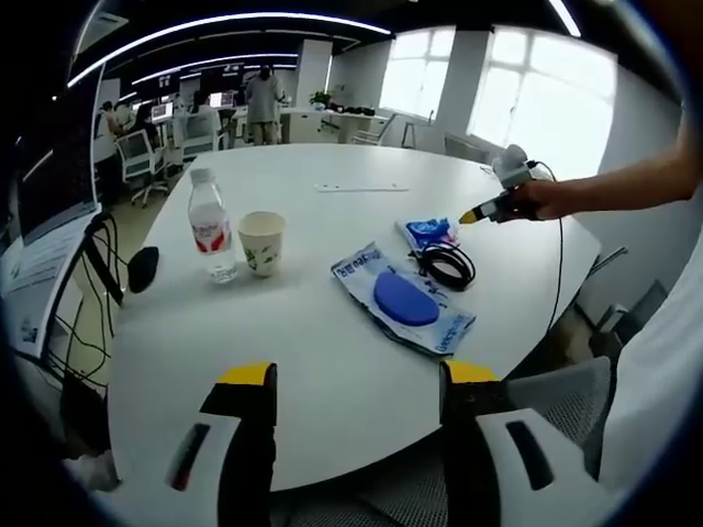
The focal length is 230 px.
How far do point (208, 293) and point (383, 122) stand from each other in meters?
3.871

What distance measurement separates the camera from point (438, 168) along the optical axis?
1043 millimetres

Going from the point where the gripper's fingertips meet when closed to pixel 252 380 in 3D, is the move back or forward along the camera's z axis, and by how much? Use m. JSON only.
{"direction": "back", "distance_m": 0.039}

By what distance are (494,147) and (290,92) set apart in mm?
4946

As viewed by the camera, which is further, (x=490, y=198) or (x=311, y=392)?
(x=490, y=198)

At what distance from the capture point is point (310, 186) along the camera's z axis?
0.616 metres

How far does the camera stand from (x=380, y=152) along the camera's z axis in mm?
1070

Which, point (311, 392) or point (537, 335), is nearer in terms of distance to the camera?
point (311, 392)

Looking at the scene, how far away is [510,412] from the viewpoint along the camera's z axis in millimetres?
57

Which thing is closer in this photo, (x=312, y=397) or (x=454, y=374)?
(x=454, y=374)

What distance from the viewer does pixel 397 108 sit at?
12.219 feet

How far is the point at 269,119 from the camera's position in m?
2.229

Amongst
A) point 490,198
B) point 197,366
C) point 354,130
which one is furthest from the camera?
point 354,130

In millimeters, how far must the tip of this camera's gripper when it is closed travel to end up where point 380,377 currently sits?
153

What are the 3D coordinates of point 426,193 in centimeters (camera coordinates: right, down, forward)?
(22.3, -22.6, 71.5)

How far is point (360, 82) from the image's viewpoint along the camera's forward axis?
441.2cm

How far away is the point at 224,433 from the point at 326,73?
656.0 centimetres

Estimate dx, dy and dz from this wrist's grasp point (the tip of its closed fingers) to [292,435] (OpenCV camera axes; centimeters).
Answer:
(-6.4, 12.5, 5.6)

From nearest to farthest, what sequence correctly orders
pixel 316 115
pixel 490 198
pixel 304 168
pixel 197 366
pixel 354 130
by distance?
pixel 197 366
pixel 304 168
pixel 490 198
pixel 316 115
pixel 354 130

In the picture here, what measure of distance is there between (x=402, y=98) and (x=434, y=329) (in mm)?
4573

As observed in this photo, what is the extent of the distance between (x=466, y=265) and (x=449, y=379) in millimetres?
386

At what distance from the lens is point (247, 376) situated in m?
0.088

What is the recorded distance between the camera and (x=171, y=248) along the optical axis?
343 millimetres

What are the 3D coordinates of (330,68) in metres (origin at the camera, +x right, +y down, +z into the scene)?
(-0.735, -4.995, 4.376)

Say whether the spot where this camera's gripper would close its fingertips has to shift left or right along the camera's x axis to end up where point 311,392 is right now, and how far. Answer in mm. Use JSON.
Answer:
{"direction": "left", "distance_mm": 49}

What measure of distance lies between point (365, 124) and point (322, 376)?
12.590ft

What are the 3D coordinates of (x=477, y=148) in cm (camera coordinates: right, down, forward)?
(143.6, -138.2, 229.8)
